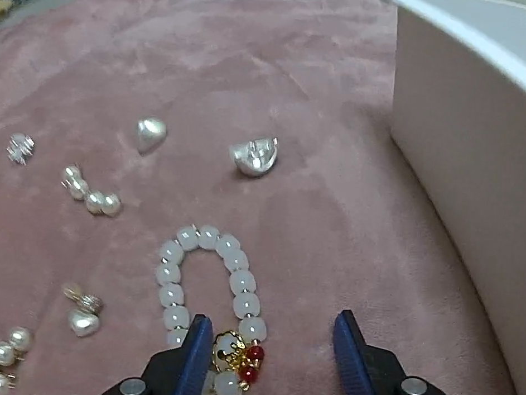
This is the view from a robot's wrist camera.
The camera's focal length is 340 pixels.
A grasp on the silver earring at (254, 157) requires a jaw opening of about 2.3 cm.
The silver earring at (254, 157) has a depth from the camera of 17.3 cm.
